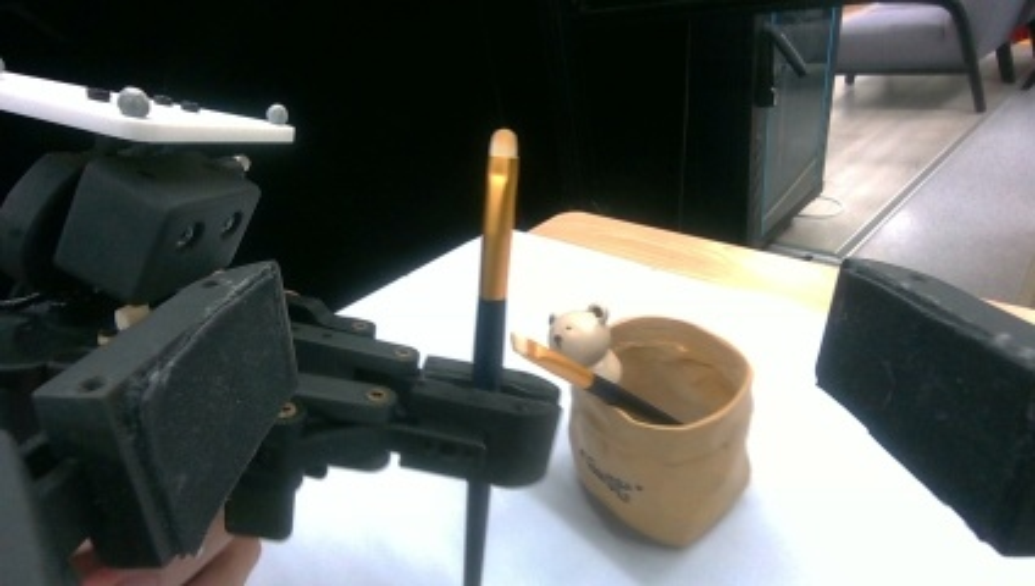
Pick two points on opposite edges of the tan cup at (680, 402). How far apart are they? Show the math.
Actual size ≈ 9.0 cm
Endpoints: (614, 511), (719, 340)
Apparent size = √((719 − 614)² + (511 − 340)²) = 201 px
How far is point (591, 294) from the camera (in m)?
0.432
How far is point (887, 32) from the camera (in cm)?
261.7
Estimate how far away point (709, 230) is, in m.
1.531
